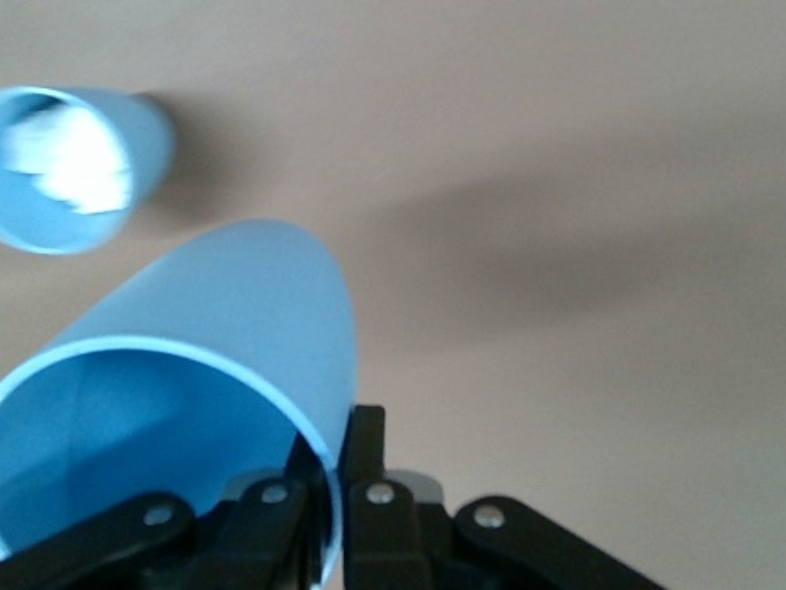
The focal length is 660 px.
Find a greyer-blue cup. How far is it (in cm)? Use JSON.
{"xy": [184, 386], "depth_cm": 20.2}
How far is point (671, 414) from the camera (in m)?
0.452
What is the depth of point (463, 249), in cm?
42.1
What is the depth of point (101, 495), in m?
0.166
